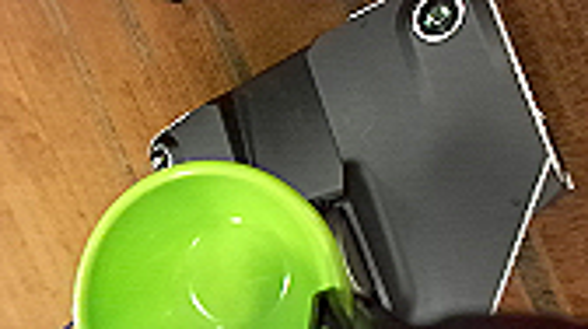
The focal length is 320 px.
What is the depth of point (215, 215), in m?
0.160
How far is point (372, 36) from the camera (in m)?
0.412
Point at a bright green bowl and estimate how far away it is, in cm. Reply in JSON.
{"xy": [204, 253], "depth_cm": 16.5}
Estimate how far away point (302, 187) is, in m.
0.519
